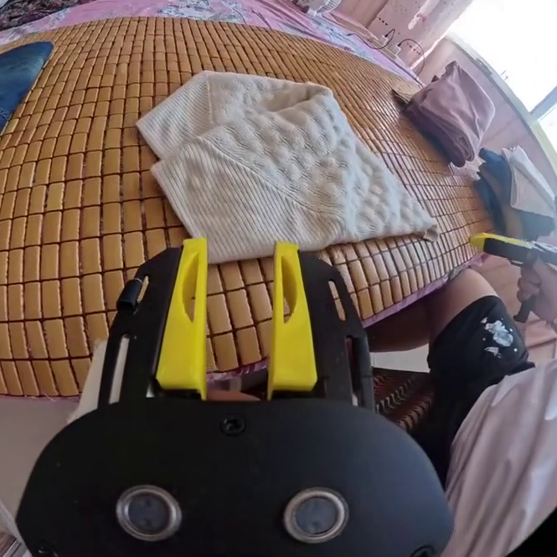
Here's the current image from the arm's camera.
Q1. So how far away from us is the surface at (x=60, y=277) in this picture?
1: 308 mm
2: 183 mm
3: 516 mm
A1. 2

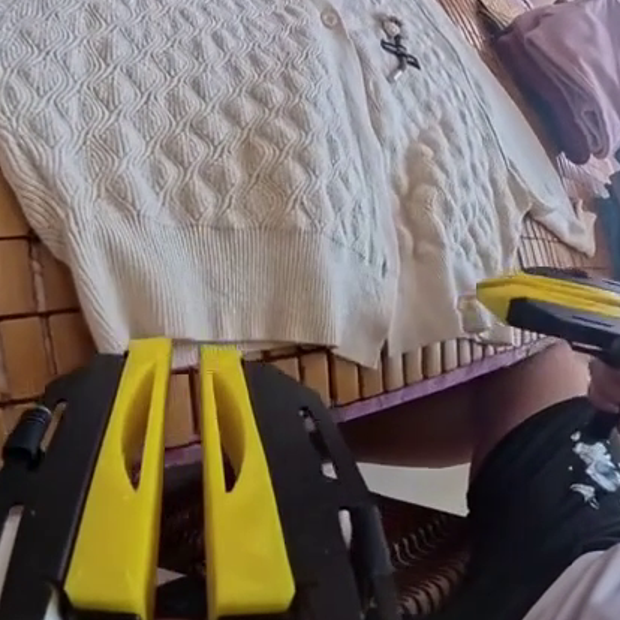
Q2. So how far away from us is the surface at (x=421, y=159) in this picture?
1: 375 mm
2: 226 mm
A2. 1

